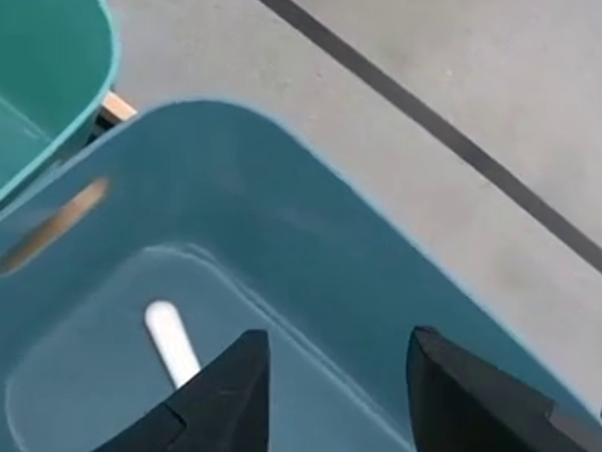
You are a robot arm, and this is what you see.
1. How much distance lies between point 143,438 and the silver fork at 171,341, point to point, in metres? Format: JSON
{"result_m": 0.261}
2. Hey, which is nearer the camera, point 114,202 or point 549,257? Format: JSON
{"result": "point 114,202"}
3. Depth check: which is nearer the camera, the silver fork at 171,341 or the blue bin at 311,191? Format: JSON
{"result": "blue bin"}
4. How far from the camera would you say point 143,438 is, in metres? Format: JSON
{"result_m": 0.064}
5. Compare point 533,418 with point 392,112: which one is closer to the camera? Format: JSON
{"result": "point 533,418"}
